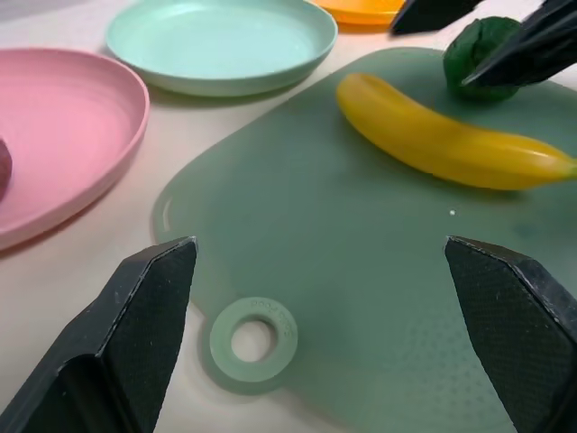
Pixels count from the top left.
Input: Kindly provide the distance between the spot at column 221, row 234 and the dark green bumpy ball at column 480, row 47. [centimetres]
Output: 21.1 cm
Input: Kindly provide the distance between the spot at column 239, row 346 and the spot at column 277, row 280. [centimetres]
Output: 3.3 cm
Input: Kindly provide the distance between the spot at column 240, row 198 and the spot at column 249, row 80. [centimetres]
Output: 11.1 cm
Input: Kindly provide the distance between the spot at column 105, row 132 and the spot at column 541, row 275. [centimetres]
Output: 24.8 cm
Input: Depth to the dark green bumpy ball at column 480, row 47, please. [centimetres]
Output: 23.5 cm
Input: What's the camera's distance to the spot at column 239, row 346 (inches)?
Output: 5.6 in
